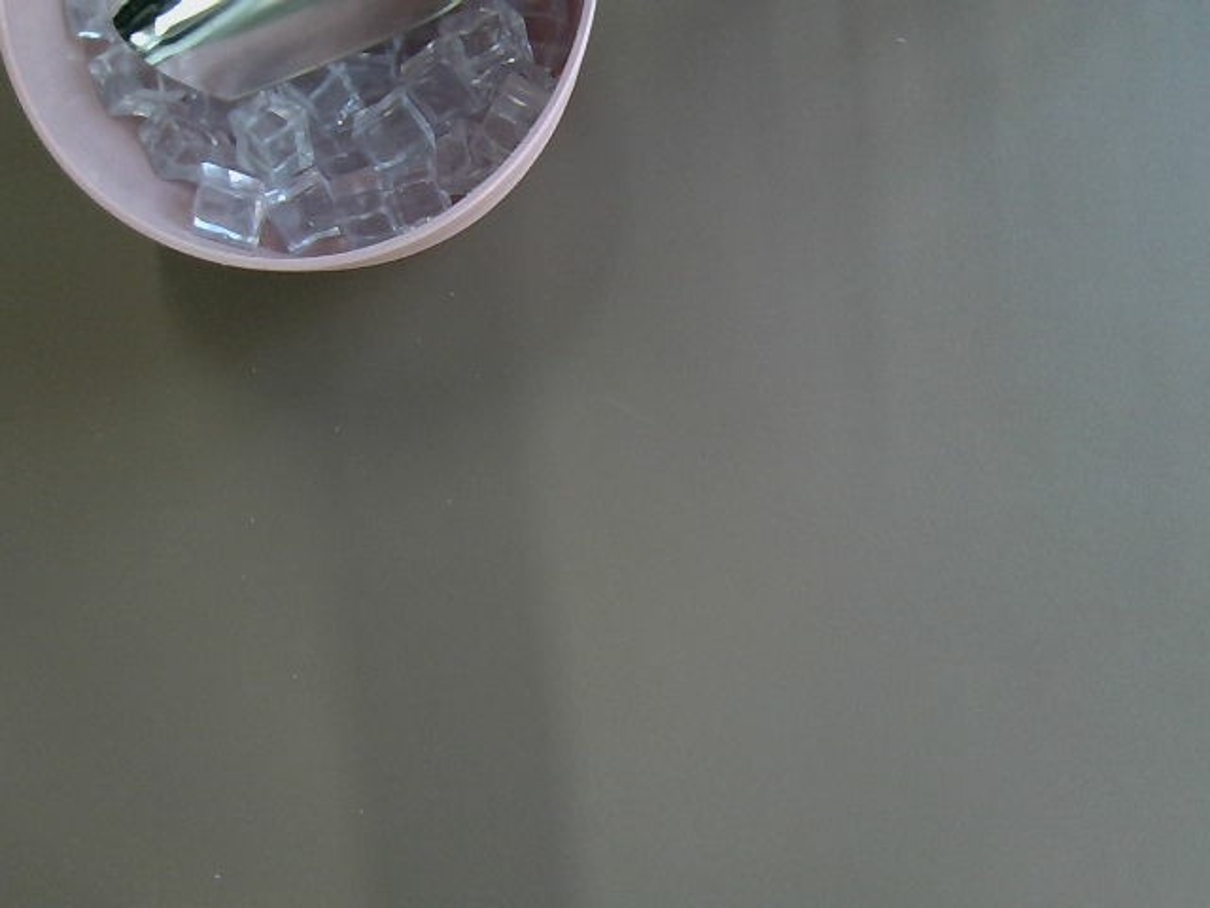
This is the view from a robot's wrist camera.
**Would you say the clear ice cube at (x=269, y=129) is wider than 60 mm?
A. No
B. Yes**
A.

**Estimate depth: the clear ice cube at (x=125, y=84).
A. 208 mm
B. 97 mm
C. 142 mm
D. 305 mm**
D.

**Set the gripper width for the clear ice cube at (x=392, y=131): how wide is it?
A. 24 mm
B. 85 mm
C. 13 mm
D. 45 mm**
A.

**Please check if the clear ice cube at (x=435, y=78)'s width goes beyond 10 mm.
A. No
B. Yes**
B.

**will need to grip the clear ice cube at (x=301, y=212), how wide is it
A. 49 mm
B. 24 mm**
B.

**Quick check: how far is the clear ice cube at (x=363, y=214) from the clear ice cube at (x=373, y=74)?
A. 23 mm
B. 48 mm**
B.

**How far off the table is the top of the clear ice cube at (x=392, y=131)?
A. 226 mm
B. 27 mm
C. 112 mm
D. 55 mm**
D.

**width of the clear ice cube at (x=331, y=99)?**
19 mm.

